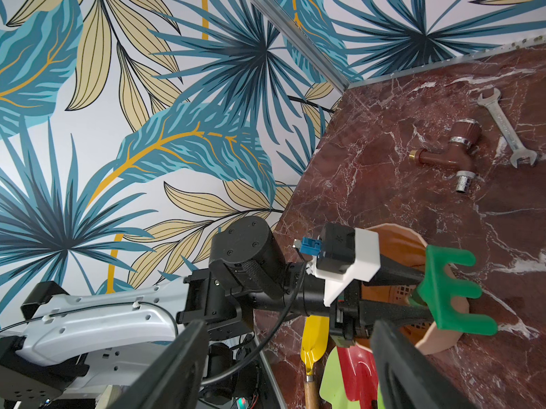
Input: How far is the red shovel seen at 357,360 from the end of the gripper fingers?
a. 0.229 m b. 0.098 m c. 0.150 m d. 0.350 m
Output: d. 0.350 m
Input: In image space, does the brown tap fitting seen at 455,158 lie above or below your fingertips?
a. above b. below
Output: a. above
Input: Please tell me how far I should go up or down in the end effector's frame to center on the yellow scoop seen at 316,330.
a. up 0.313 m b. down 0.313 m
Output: b. down 0.313 m
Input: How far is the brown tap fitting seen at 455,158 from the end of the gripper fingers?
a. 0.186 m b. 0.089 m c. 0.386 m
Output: c. 0.386 m
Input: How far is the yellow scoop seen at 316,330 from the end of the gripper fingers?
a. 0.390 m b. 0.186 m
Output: a. 0.390 m
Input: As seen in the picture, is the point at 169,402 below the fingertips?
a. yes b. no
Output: a. yes
